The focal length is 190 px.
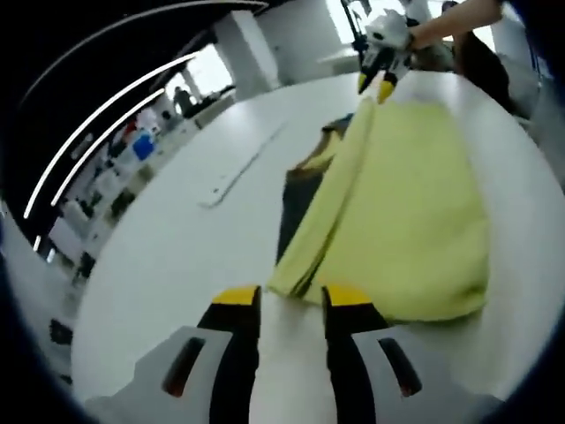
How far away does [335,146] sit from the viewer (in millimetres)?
251

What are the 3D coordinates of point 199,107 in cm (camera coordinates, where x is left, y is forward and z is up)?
(132.7, 223.4, 148.4)

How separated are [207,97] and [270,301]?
296.4 centimetres

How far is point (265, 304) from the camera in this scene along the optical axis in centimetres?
14.4

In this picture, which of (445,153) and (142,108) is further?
(142,108)

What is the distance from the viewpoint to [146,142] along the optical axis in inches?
64.39

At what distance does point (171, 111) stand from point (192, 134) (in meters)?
2.64

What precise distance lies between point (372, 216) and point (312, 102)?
0.42 m

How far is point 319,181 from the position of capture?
213mm

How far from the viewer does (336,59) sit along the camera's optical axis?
1.59 metres

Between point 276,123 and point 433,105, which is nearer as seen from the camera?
point 433,105

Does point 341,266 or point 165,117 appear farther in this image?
point 165,117

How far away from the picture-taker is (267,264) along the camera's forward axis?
0.17 metres

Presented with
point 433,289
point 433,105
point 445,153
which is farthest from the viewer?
point 433,105

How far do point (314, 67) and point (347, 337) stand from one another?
4813mm

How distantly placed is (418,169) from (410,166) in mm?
10

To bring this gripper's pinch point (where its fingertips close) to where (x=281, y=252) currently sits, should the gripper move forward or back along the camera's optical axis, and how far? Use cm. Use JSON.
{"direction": "forward", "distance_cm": 4.9}

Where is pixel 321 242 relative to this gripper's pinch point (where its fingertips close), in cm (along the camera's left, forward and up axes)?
(-3.0, 3.2, 2.2)

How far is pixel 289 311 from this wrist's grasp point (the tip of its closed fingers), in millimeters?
32

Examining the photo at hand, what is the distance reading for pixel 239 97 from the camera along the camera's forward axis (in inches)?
89.32

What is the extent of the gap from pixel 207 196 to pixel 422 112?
40.4cm

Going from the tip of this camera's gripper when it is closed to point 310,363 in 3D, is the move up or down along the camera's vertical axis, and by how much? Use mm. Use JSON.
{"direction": "down", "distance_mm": 58}

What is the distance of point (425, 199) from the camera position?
0.459 feet

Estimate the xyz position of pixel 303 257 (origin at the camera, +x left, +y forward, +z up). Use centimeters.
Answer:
(-1.1, 15.2, -4.0)

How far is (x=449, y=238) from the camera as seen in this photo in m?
0.11

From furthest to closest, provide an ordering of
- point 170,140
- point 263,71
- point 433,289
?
1. point 263,71
2. point 170,140
3. point 433,289

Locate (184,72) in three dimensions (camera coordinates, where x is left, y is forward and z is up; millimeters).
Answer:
(3113, 3833, 4034)
